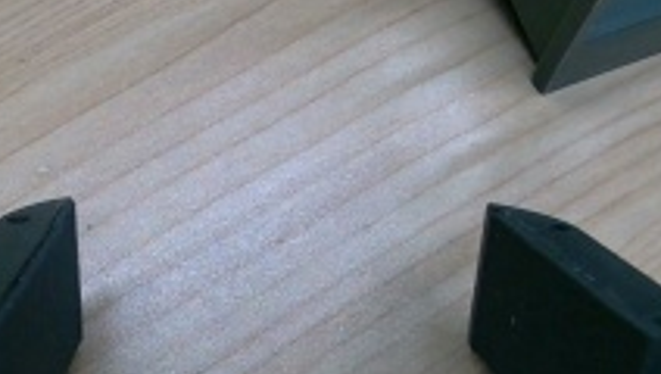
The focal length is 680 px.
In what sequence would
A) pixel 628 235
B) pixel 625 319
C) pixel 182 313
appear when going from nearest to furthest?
pixel 625 319 → pixel 182 313 → pixel 628 235

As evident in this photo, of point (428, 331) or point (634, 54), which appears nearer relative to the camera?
point (428, 331)

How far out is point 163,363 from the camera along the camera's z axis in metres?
0.10

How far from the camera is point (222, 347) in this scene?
10.6cm

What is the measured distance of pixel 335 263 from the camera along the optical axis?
0.12m

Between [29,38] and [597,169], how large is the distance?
0.11 metres

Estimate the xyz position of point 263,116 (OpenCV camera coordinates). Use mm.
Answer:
(-13, -13, 130)

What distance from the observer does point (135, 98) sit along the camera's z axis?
12.8cm

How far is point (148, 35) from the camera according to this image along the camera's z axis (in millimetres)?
137

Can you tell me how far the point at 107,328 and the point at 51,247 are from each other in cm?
2.9

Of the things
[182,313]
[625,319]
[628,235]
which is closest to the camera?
[625,319]

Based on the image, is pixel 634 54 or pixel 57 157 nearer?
pixel 57 157

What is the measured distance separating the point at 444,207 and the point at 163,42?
0.06 meters

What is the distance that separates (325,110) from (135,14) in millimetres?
46

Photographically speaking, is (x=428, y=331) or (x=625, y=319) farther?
(x=428, y=331)

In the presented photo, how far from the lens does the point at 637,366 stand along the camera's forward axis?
6.8cm

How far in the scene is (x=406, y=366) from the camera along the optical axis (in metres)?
0.11

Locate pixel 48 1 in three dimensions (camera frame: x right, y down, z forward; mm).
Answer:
(-60, -40, 138)

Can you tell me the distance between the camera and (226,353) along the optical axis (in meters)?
0.10

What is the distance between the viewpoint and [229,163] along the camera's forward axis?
0.405ft

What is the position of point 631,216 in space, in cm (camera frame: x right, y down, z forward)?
(5.2, 0.5, 13.0)

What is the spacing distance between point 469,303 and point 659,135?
5.4cm

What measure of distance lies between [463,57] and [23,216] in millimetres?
95
